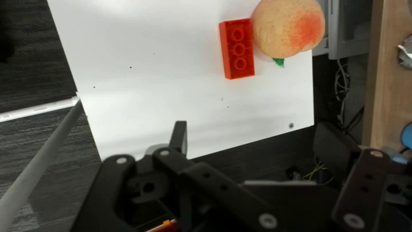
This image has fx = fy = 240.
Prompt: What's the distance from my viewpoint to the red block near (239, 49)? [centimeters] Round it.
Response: 28 centimeters

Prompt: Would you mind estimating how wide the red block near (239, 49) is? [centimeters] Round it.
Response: 4 centimeters

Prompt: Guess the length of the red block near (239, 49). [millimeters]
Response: 65 millimeters

